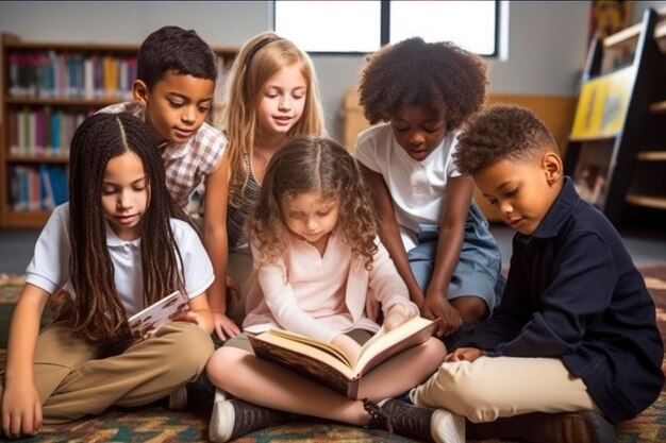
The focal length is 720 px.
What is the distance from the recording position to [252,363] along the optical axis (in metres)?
1.12

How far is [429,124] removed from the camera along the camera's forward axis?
1.44 meters

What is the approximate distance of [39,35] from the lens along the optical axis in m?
4.49

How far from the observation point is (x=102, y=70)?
433cm

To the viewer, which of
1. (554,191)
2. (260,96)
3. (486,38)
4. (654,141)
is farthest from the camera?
(486,38)

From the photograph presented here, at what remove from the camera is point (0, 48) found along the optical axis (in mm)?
4207

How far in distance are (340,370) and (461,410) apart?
7.2 inches

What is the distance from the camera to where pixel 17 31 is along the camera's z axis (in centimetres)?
446

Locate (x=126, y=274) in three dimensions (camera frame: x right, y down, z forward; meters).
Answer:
(-0.34, 0.09, 1.21)

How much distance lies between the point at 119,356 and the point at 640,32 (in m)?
3.47

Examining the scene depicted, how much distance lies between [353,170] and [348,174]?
0.8 inches

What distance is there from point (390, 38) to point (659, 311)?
330 cm

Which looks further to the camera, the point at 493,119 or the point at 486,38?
the point at 486,38

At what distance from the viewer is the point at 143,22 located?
4.49 meters

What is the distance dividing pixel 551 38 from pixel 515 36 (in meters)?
0.23

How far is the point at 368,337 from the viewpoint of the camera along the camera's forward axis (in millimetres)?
1256

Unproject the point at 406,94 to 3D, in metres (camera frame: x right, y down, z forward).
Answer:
(0.15, -0.25, 1.45)

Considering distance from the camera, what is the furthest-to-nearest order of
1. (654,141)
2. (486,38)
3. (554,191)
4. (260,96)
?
(486,38) → (654,141) → (260,96) → (554,191)

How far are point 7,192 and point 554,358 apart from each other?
13.5 feet

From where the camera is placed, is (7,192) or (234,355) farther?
(7,192)

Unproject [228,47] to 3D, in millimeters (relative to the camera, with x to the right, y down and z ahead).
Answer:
(-618, -1029, 4273)

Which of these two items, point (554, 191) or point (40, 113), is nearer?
point (554, 191)

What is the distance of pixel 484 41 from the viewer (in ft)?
15.8
